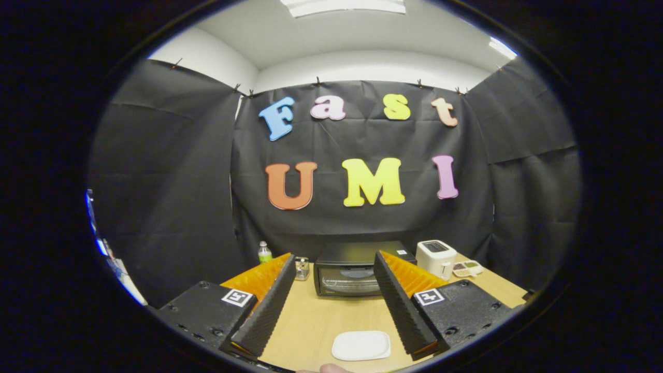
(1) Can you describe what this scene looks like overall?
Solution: A fisheye view shows a light wooden table between two gripper jaws, with a black box-like object, a white appliance, a small bottle and a flat white item on it. Behind the table hang black sheets decorated with large colourful letters. A white ceiling with lights is visible above.
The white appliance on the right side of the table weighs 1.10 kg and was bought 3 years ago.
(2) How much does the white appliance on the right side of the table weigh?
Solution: 1.10 kg
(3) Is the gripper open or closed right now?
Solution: It is open.
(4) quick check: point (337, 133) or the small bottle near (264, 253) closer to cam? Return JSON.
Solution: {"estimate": "small bottle near (264, 253)"}
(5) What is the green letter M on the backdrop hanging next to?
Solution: The M is yellow, not green; it hangs between the U and the I.
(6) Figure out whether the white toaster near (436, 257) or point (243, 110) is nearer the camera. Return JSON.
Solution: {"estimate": "white toaster near (436, 257)"}
